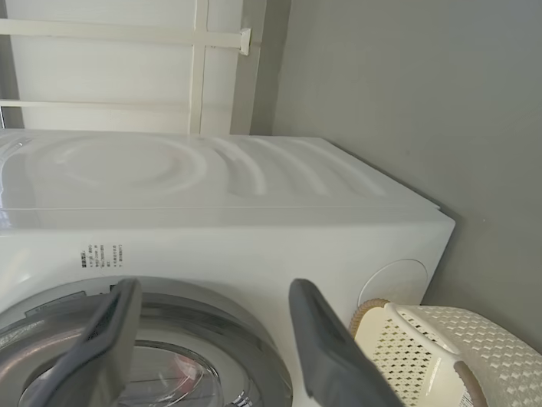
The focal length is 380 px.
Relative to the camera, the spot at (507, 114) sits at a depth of 49 cm.
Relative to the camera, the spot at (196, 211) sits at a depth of 43 cm.
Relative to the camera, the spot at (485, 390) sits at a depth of 35 cm.
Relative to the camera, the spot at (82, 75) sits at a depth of 101 cm.
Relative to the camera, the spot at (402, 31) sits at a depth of 65 cm.
